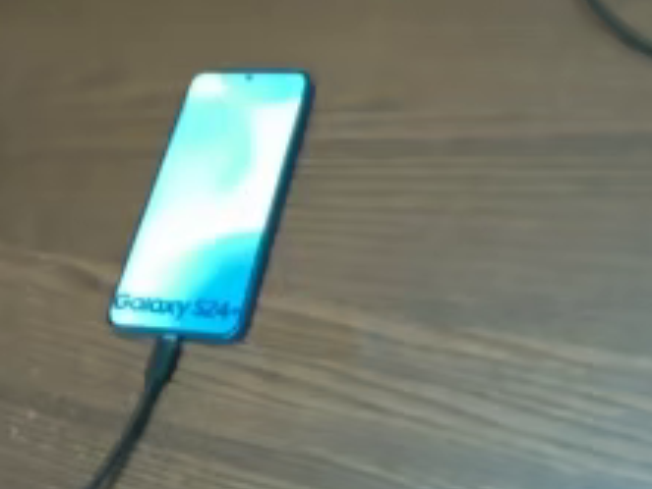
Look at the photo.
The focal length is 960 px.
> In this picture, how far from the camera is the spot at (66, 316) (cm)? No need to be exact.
About 51 centimeters from the camera.
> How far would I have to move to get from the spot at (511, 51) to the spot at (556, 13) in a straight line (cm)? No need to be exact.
Roughly 3 centimeters in a straight line.
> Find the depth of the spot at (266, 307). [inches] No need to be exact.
That's 19 inches.
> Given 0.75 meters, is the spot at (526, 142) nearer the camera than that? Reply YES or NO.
YES
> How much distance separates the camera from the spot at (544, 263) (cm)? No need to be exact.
I'd say 44 centimeters.
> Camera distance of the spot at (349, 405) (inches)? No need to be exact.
The spot at (349, 405) sits about 17 inches away.
